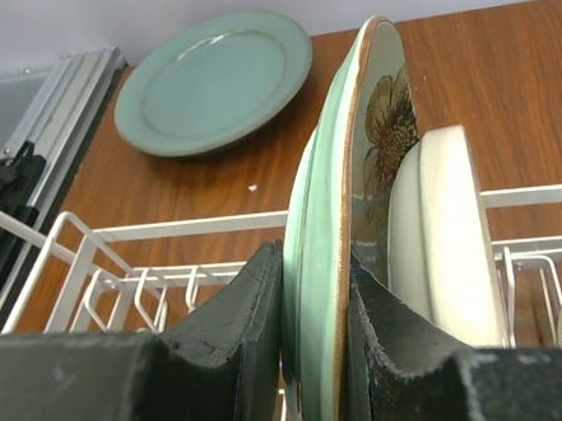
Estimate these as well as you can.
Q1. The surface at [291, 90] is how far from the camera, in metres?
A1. approximately 0.471 metres

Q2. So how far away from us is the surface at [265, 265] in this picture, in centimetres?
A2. approximately 11.9 centimetres

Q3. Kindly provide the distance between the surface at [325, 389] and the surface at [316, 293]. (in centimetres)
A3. approximately 1.9 centimetres

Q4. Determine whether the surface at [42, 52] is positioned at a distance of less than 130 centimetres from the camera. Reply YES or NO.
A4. YES

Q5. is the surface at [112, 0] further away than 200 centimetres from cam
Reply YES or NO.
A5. NO

